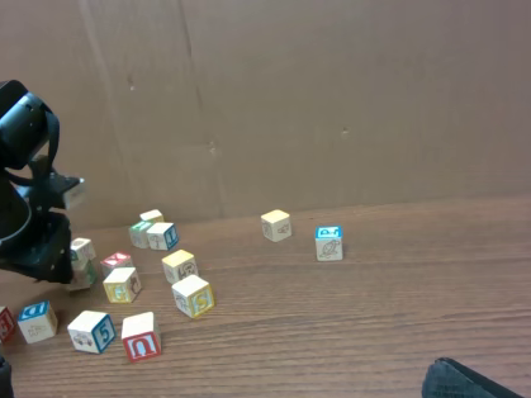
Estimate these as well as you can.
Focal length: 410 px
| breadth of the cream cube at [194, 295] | 0.043 meters |
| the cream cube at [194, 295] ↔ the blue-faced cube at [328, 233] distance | 0.173 meters |
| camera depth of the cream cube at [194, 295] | 0.425 meters |
